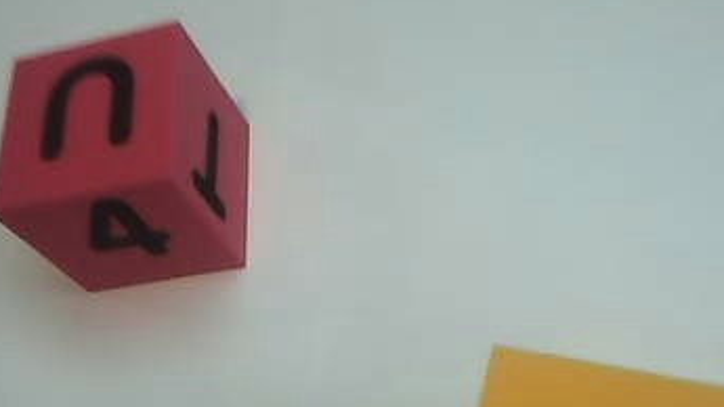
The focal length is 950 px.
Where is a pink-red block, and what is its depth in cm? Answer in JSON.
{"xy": [122, 150], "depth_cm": 24.1}
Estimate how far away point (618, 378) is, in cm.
18.0
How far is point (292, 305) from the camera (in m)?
0.266
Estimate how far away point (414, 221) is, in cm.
26.6
